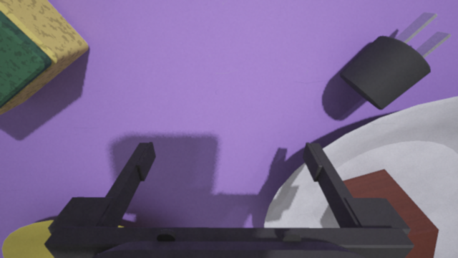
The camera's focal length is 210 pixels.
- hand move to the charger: Right 2.7 inches, up 1.7 inches and forward 0.1 inches
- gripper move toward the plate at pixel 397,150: Right 4.5 inches, down 0.8 inches and forward 1.0 inches
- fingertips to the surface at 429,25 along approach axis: 1.0 inches
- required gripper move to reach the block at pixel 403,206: Right 4.2 inches, down 1.6 inches and back 0.2 inches
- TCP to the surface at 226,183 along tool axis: 1.1 inches
